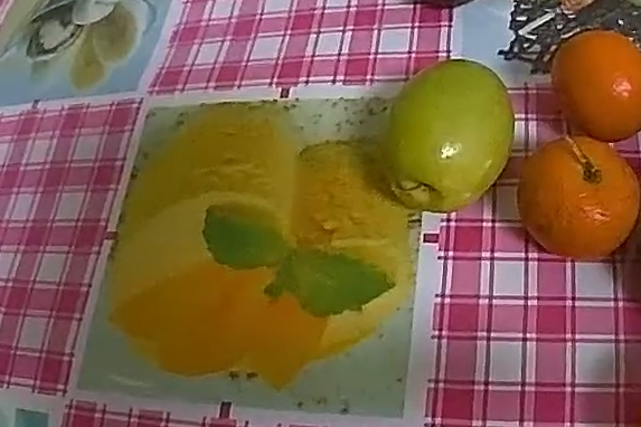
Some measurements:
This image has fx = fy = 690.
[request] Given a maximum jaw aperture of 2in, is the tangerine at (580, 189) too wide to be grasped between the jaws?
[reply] No.
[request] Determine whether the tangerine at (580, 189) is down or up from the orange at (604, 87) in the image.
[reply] down
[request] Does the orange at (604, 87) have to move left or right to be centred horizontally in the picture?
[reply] left
